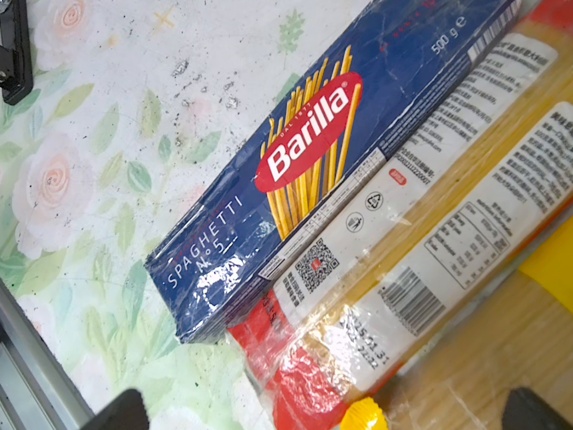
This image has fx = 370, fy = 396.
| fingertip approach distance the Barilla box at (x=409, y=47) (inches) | 6.0 |
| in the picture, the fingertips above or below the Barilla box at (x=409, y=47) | below |
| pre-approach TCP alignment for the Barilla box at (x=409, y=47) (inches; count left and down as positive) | (-1.9, -2.6) |
